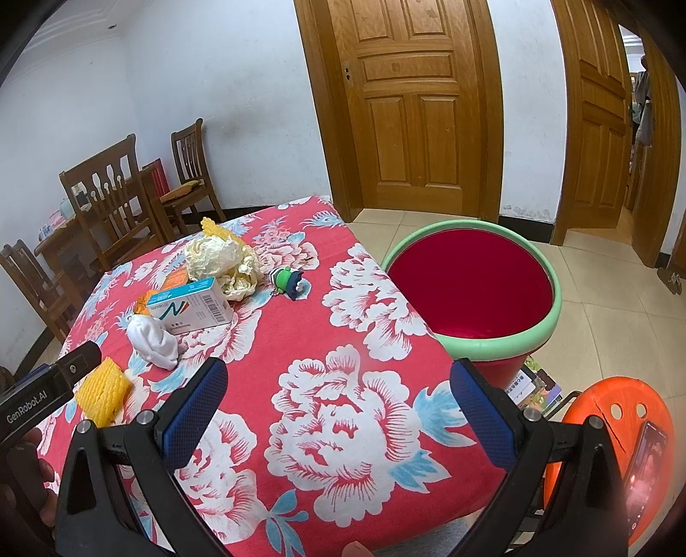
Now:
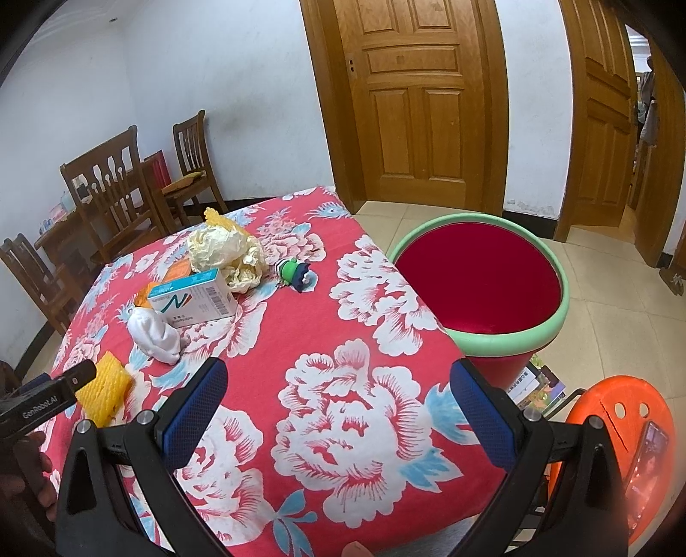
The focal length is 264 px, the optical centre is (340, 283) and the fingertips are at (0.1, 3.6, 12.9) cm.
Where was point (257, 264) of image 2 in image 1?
[251, 273]
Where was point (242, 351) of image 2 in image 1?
[237, 357]
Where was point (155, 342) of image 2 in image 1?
[154, 348]
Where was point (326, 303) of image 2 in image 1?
[319, 310]
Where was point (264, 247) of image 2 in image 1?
[260, 256]
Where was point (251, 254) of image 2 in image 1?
[246, 263]
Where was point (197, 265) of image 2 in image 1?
[194, 274]
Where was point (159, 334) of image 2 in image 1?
[158, 340]
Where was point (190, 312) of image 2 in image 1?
[188, 319]
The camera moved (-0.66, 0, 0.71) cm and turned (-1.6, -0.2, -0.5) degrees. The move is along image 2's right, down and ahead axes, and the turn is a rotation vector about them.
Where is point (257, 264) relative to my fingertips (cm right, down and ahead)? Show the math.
Same point in image 1: (251, 273)
Lens distortion: small
Without the rotation = (251, 273) rotated by (1.6, 0.2, 0.5) degrees = (252, 265)
Parallax in x = 252 - 257 = -5 px, too small to triangulate
Estimated depth ~ 26.5 cm
Right of the camera ~ -8.7 cm
Down from the camera ~ -2.0 cm
From the fingertips = (right, down, depth) - fingertips = (-8.7, -2.0, 26.5) - (0.1, 3.6, 12.9) = (-8.8, -5.6, 13.6) cm
Between the fingers? no
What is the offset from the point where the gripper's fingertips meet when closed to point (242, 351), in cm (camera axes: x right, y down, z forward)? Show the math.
Same point in image 1: (237, 357)
Lens distortion: small
Without the rotation = (237, 357) rotated by (1.6, 0.2, 0.5) degrees = (238, 348)
Parallax in x = 238 - 242 = -4 px, too small to triangulate
Estimated depth ~ 21.9 cm
Right of the camera ~ -8.8 cm
Down from the camera ~ 6.0 cm
From the fingertips = (right, down, depth) - fingertips = (-8.8, 6.0, 21.9) - (0.1, 3.6, 12.9) = (-8.9, 2.4, 9.0) cm
Between the fingers? no
